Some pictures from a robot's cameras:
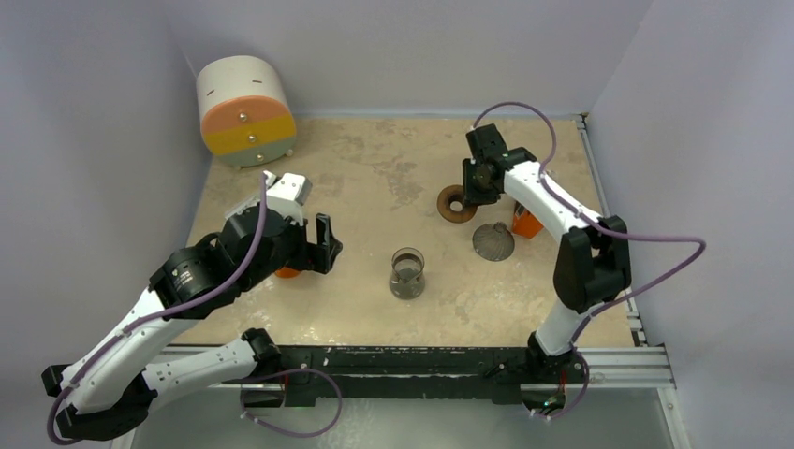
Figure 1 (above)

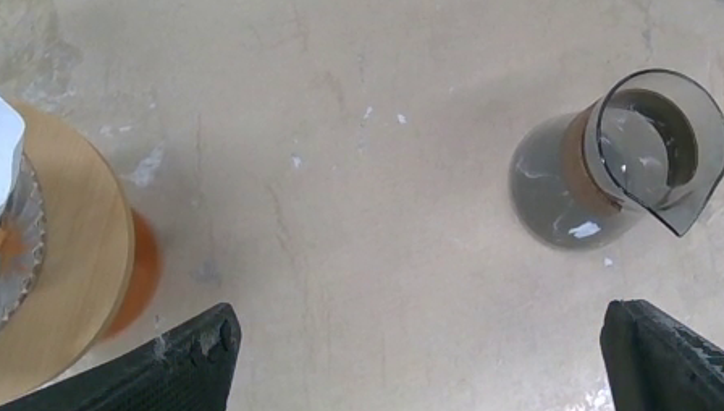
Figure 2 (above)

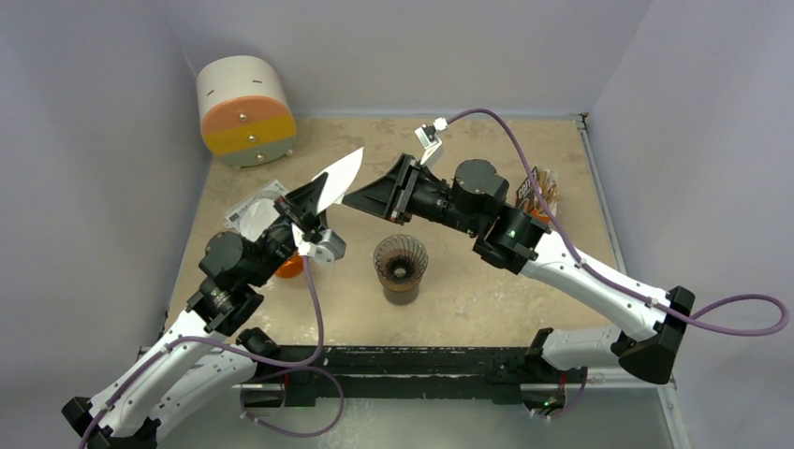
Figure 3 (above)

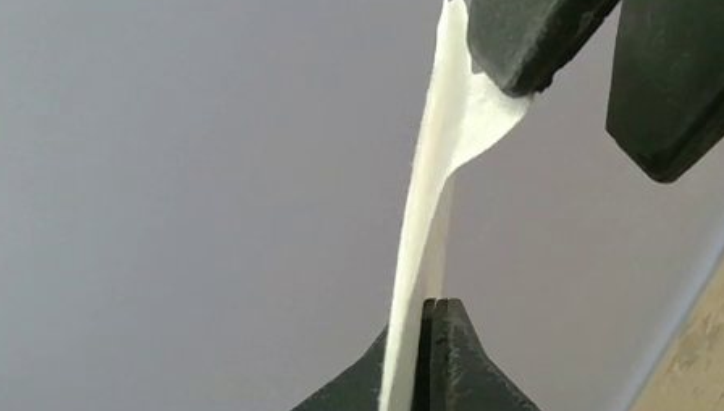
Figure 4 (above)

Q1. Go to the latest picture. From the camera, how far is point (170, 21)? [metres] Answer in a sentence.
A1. The camera is separated from point (170, 21) by 0.63 meters.

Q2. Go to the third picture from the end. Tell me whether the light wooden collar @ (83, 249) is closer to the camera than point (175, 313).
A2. Yes.

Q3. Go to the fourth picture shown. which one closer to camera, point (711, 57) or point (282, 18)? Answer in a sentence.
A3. Point (711, 57) and point (282, 18) differ in depth, and the closer of them is point (711, 57).

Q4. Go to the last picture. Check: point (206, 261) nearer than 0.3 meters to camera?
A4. No.

